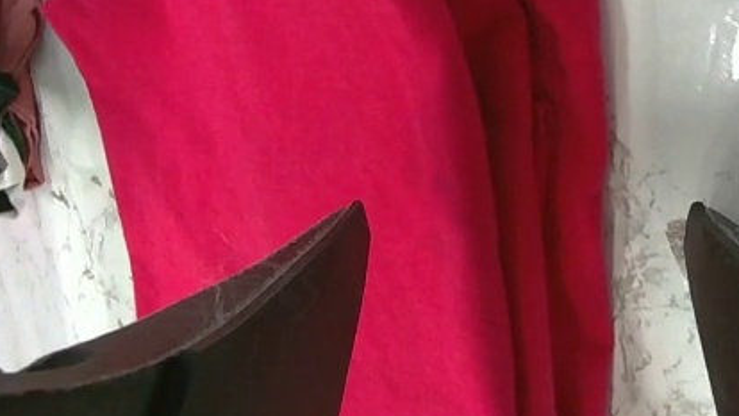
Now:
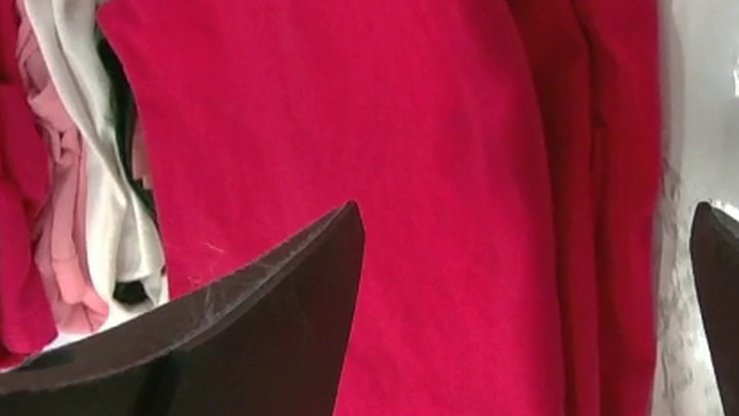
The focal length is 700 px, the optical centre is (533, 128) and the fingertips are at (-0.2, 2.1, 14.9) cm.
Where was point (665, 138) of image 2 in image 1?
[611, 109]
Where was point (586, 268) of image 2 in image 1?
[534, 249]
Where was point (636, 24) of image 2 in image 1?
out of view
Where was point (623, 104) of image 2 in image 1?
[565, 75]
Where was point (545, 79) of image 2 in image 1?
[479, 52]
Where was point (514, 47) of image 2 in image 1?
[443, 18]
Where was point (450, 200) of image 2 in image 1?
[393, 184]
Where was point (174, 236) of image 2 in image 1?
[135, 232]
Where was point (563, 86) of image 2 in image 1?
[501, 59]
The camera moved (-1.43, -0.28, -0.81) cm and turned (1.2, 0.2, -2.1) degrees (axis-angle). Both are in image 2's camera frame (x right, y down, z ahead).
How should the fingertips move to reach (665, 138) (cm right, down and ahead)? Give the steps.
Match in image 1: (611, 109)
Lens distortion: small
Without the rotation = (611, 109) rotated by (-1.2, -0.2, 2.1) degrees = (609, 126)
Disparity in x = 609 - 665 = -56 px
Pixels from centre = 609 - 533 = 76 px
Depth = (focal length · move right - pixels from centre · move ahead) / disparity = (700 · (-1.43) - 76 · (-0.81)) / (-56) = (-1001 - (-61.56)) / (-56) = -939.44 / (-56) = 16.8 cm
Right of the camera = (x - centre x) · depth / focal length = (665 - 533) · 16.8 / 700 = 3.2 cm
Down from the camera = (y - centre y) · depth / focal length = (138 - 128) · 16.8 / 700 = 0.2 cm
Offset = (right, down, depth) - fingertips = (3.2, 0.2, 16.8) - (-0.2, 2.1, 14.9) = (3.4, -1.9, 1.9) cm
Between the fingers? no
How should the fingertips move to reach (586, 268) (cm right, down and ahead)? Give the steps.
Match in image 1: (534, 249)
Lens distortion: small
Without the rotation = (534, 249) rotated by (-1.2, -0.2, 2.1) degrees = (527, 264)
Disparity in x = 527 - 586 = -59 px
Pixels from centre = 527 - 533 = -6 px
Depth = (focal length · move right - pixels from centre · move ahead) / disparity = (700 · (-1.43) - (-6) · (-0.81)) / (-59) = (-1001 - 4.86) / (-59) = -1005.86 / (-59) = 17.0 cm
Right of the camera = (x - centre x) · depth / focal length = (586 - 533) · 17.0 / 700 = 1.3 cm
Down from the camera = (y - centre y) · depth / focal length = (268 - 128) · 17.0 / 700 = 3.4 cm
Offset = (right, down, depth) - fingertips = (1.3, 3.4, 17.0) - (-0.2, 2.1, 14.9) = (1.5, 1.3, 2.1) cm
Between the fingers? no
